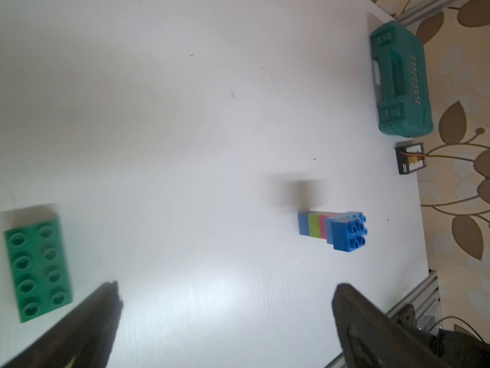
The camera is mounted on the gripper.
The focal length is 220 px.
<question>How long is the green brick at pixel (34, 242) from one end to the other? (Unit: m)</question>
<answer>approx. 0.063 m</answer>
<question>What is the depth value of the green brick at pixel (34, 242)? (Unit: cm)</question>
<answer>approx. 16.6 cm</answer>
